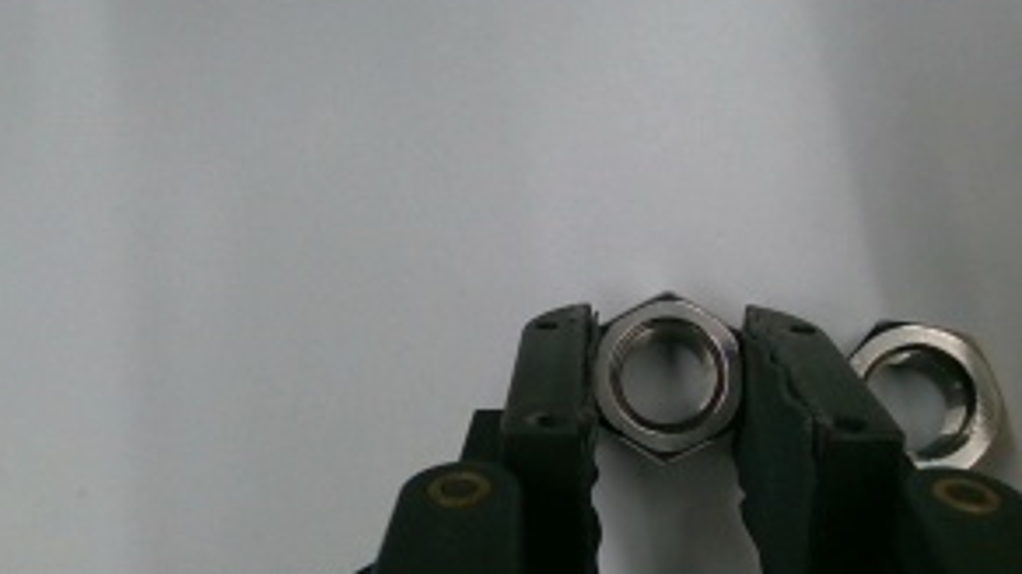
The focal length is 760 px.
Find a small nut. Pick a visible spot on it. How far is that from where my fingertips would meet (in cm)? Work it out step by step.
Where the fingertips would meet: pixel (650, 355), depth ≈ 11.2 cm
Small nut: pixel (666, 320), depth ≈ 9.2 cm
Ahead = object depth - fingertip depth = 9.2 - 11.2 = -2.0 cm
Right of the fingertips ≈ 0.0 cm
Down from the fingertips ≈ -0.5 cm
Straight-line distance = √(ahead² + right² + down²) = √((-2.0)² + 0.0² + (-0.5)²) = 2.1 cm
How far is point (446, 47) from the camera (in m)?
0.13
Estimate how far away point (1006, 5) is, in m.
0.12
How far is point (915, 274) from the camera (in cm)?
11.4
